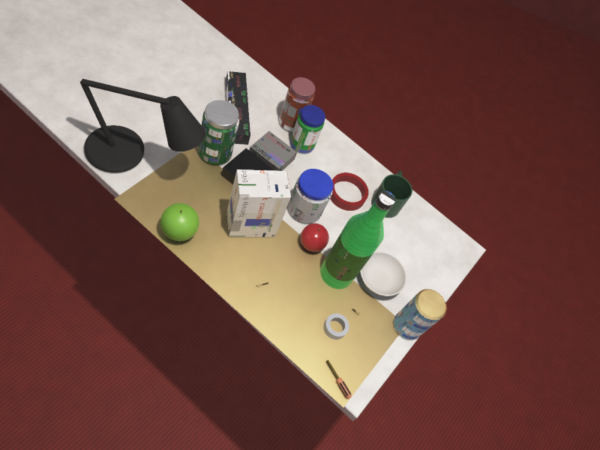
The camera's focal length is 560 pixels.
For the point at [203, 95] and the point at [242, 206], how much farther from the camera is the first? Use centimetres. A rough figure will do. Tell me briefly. Close to 29 centimetres.
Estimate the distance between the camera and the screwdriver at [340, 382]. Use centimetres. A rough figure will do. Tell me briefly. About 109 centimetres.
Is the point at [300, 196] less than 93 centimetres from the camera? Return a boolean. false
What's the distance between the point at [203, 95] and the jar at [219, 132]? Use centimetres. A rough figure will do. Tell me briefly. They're about 25 centimetres apart.
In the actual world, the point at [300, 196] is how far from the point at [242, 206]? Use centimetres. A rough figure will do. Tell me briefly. Best guess: 15 centimetres.
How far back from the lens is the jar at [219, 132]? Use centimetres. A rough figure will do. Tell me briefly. 119 centimetres, roughly.
